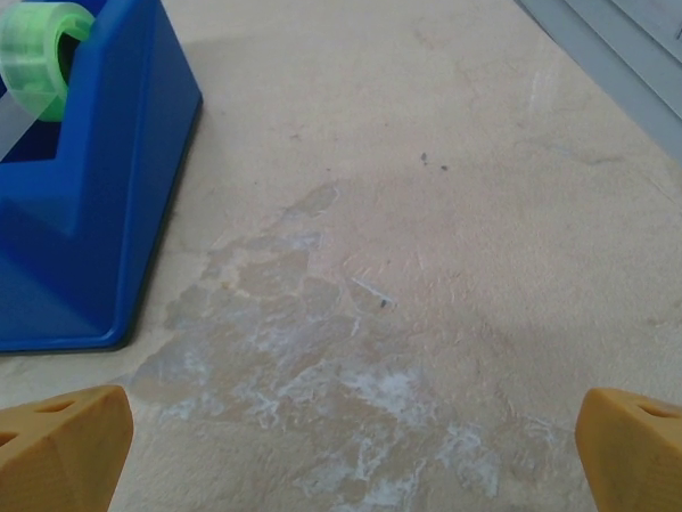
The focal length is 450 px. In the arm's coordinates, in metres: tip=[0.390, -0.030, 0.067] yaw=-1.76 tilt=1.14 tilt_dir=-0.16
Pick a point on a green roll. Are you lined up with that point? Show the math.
Green roll: at (38, 35)
Going straight down, the gripper lands at: (365, 468)
Error right in the image ≈ -0.108 m
Error up in the image ≈ 0.120 m
Image right, in the arm's axes = (cos(yaw), sin(yaw)) = (cos(-1.76), sin(-1.76)) = (-0.188, -0.982)
Image up, in the arm's axes = (-sin(yaw), cos(yaw)) = (0.982, -0.188)
Move = error right · image right + error up · image up = -0.108 · (-0.188, -0.982) + 0.120 · (0.982, -0.188) = (0.138, 0.083) m
New position = tip + move = (0.390, -0.030) + (0.138, 0.083) = (0.528, 0.053) m
Distance to move = √(0.138² + 0.083²) = 0.161 m
Lined up (within 0.02 m)? 0.161 ≥ 0.02, so no
